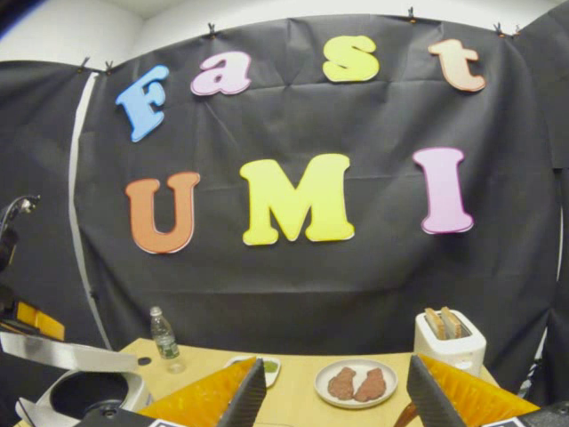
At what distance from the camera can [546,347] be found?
60.4cm

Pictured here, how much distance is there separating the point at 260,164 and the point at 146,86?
70.0 cm

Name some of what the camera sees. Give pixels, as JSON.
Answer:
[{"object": "rice cooker", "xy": [83, 391]}]

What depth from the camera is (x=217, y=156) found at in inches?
38.84

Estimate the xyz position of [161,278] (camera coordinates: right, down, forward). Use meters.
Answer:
(-0.466, 0.255, 0.969)

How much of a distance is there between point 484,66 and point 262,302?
136.3 centimetres

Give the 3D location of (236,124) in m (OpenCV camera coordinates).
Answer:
(-0.179, -0.367, 0.981)

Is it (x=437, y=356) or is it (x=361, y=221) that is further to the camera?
(x=361, y=221)

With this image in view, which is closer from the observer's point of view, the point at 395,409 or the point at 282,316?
the point at 395,409

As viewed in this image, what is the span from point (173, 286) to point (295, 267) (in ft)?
1.51

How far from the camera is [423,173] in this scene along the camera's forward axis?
2.729 feet

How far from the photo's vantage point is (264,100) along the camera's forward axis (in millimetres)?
976

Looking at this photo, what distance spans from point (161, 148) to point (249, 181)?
15.21 inches

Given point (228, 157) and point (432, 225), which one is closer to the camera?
point (432, 225)

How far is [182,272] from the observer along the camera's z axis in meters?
0.96

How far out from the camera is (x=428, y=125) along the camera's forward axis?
85.2 centimetres

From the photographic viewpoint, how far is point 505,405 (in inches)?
2.24

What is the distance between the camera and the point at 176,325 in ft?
3.11
